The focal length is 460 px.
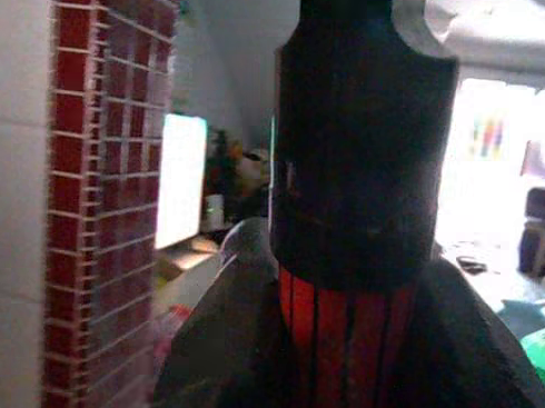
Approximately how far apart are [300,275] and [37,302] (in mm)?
622

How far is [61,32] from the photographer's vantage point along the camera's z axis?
532mm

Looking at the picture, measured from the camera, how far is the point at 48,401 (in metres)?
0.606

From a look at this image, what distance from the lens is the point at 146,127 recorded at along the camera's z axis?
64.3 centimetres

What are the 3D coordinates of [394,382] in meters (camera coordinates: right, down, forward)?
(0.019, 0.027, 0.067)

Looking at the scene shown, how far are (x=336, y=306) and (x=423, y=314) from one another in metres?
0.014

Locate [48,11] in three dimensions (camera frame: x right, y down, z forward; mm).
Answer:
(-254, -218, 534)

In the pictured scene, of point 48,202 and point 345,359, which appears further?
point 48,202

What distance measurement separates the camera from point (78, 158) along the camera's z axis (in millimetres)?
550

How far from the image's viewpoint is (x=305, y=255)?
6.0cm

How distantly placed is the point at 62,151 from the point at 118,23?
0.165 metres

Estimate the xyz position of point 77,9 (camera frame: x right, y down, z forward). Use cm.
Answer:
(-21.7, -21.7, 52.3)

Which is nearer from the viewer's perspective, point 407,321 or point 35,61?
point 407,321

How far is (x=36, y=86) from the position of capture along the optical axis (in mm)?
557

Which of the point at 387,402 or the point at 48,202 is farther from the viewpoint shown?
the point at 48,202

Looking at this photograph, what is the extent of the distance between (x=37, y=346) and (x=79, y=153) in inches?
10.22

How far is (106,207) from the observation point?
58.6 cm

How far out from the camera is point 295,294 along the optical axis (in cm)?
6.3

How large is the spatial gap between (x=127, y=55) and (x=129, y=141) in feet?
0.356

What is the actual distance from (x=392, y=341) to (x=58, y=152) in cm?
57.0

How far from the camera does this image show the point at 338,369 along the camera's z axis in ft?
0.208
